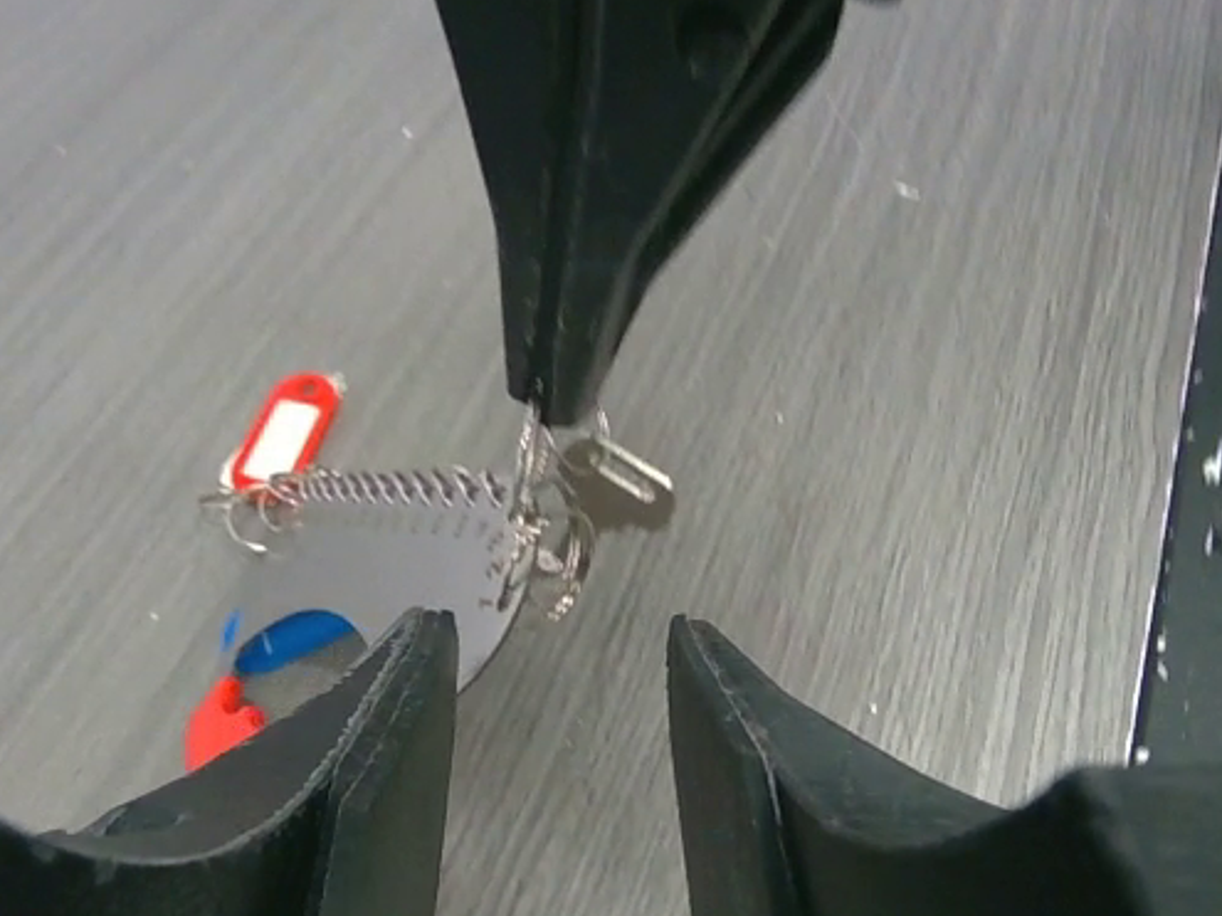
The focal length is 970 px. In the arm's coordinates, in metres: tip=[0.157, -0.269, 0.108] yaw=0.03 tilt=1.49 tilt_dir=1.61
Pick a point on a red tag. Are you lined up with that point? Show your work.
Red tag: pixel (292, 425)
Going straight down, the gripper lands at: (620, 829)
Error right in the image ≈ -0.099 m
Error up in the image ≈ 0.130 m
Image right, in the arm's axes = (cos(yaw), sin(yaw)) = (cos(0.03), sin(0.03)) = (1.000, 0.030)
Image up, in the arm's axes = (-sin(yaw), cos(yaw)) = (-0.030, 1.000)
Move = error right × image right + error up × image up = -0.099 × (1.000, 0.030) + 0.130 × (-0.030, 1.000) = (-0.103, 0.127) m
New position = tip + move = (0.157, -0.269) + (-0.103, 0.127) = (0.054, -0.142) m
Length of the move = √((-0.103)² + 0.127²) = 0.164 m
Lined up (within 0.02 m)? 0.164 ≥ 0.02, so no
